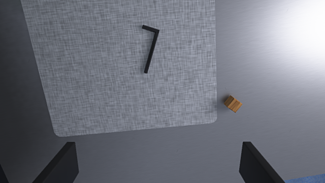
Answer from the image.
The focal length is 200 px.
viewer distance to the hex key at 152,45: 14.1 in
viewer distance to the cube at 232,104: 14.7 in
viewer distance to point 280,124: 16.1 in
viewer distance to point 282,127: 16.2 in
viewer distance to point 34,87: 15.0 in
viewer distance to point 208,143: 16.4 in
